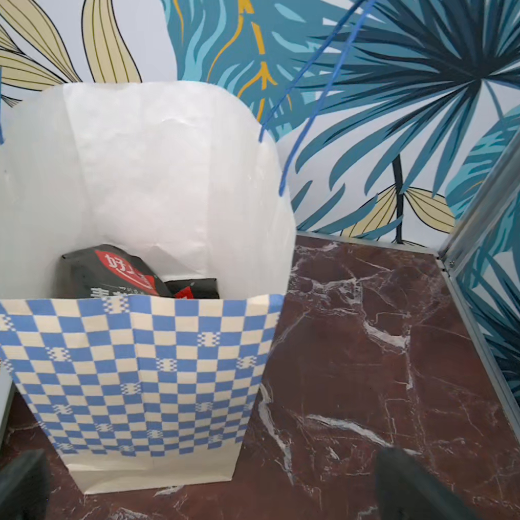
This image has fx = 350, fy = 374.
If you swept your gaze across the photo from one side edge to the other, which edge, right or left, should you start from to reach the bag at <141, 167> as late as possible? Answer: right
If the hand sits mid-frame, which side of it, left or right, has less room to spare because of the bag at <141, 167>? Answer: left
If a curtain were drawn across the photo starting from the right edge, would the red logo at <113, 261> be hidden before the centre is? Answer: no
